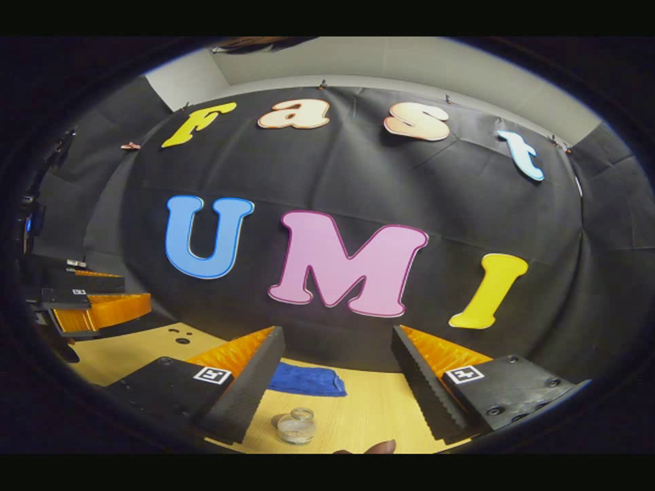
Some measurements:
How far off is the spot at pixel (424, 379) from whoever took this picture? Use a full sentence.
The camera is separated from the spot at pixel (424, 379) by 2.6 inches.
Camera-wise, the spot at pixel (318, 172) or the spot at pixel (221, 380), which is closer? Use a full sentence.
Checking the spot at pixel (318, 172) against the spot at pixel (221, 380), the one with less depth is the spot at pixel (221, 380).
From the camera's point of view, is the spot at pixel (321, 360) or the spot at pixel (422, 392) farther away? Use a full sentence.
Of the two, the spot at pixel (422, 392) and the spot at pixel (321, 360), the farther is the spot at pixel (321, 360).
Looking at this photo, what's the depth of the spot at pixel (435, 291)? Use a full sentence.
In camera coordinates, the spot at pixel (435, 291) has a depth of 20.2 inches.
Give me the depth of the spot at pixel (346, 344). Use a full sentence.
The photo places the spot at pixel (346, 344) at a depth of 22.3 inches.
